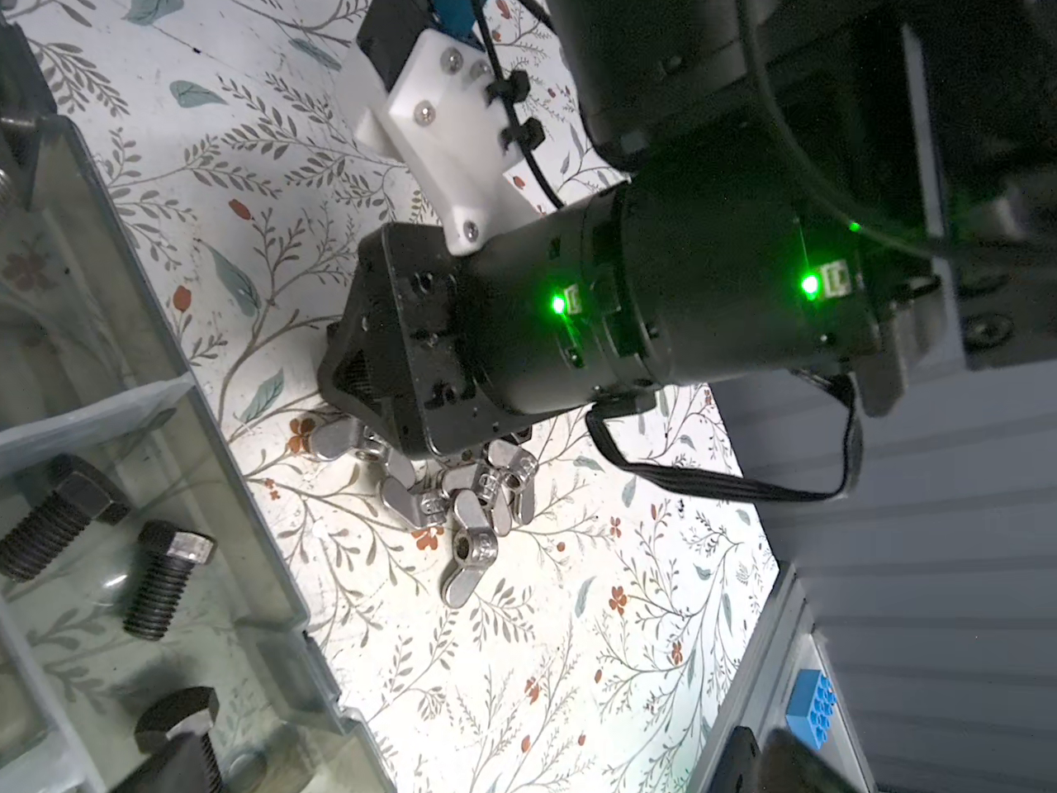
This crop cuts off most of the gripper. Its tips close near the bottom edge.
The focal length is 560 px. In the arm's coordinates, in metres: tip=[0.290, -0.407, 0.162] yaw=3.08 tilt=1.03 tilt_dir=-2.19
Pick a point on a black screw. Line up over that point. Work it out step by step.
Black screw: pixel (185, 711)
Where the gripper would land: (198, 715)
Error right in the picture ≈ -0.010 m
Error up in the picture ≈ 0.003 m
Picture right, in the arm's axes = (cos(yaw), sin(yaw)) = (cos(3.08), sin(3.08)) = (-0.998, 0.062)
Picture up, in the arm's axes = (-sin(yaw), cos(yaw)) = (-0.062, -0.998)
Move = error right * picture right + error up * picture up = -0.010 * (-0.998, 0.062) + 0.003 * (-0.062, -0.998) = (0.010, -0.004) m
New position = tip + move = (0.290, -0.407) + (0.010, -0.004) = (0.300, -0.411) m
Distance to move = sqrt(0.010^2 + (-0.004)^2) = 0.011 m
Already lined up (within 0.02 m)? 0.011 < 0.02, so yes
